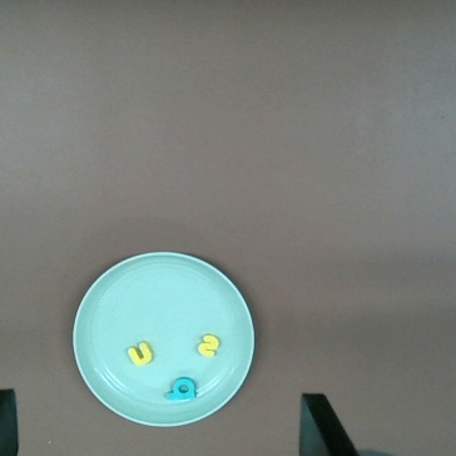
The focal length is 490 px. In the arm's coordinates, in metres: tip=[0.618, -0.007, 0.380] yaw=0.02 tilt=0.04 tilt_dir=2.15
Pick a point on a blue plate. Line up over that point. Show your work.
Blue plate: at (162, 341)
Spot straight below the gripper: (188, 256)
Gap right in the picture ≈ -0.032 m
Gap up in the picture ≈ -0.100 m
Picture right, in the arm's axes = (cos(yaw), sin(yaw)) = (cos(0.02), sin(0.02)) = (1.000, 0.020)
Picture up, in the arm's axes = (-sin(yaw), cos(yaw)) = (-0.020, 1.000)
Move = gap right · picture right + gap up · picture up = -0.032 · (1.000, 0.020) + (-0.100) · (-0.020, 1.000) = (-0.030, -0.101) m
Goal = tip + move = (0.618, -0.007) + (-0.030, -0.101) = (0.588, -0.108) m
Length of the move = √((-0.030)² + (-0.101)²) = 0.105 m
Lined up before moving (within 0.02 m)? 0.105 ≥ 0.02, so no
